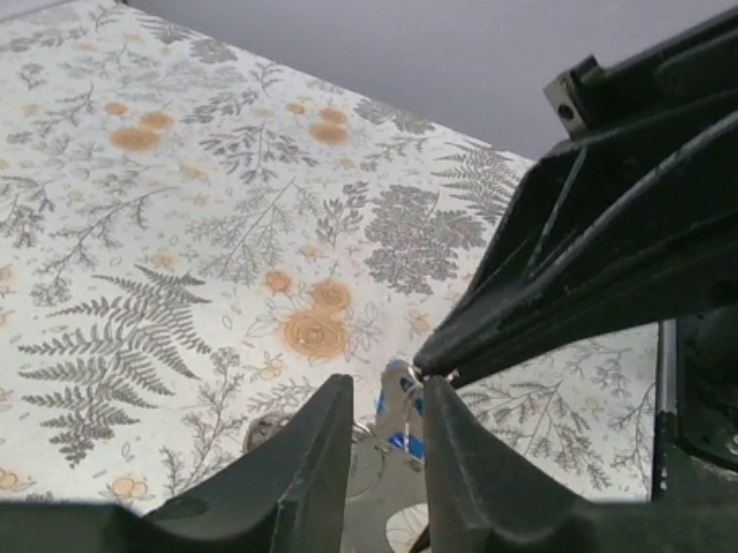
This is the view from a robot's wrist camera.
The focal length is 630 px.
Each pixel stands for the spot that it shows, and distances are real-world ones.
Tell me the distance between the spot at pixel column 255, row 185 and the spot at pixel column 240, row 83. Answer: 193 millimeters.
The spot at pixel column 244, row 435 to the spot at pixel column 615, row 68, how far? Answer: 264 millimeters.
Which would the camera see as farther away: the spot at pixel column 244, row 435 or the spot at pixel column 563, row 109? Answer: The spot at pixel column 244, row 435.
When you look at this picture and think about how far things are from the camera, which would you say is nearer, the spot at pixel column 255, row 185 or the spot at pixel column 377, row 31? Answer: The spot at pixel column 255, row 185.
Give me the depth of the spot at pixel column 615, row 68. Answer: 183 millimeters.
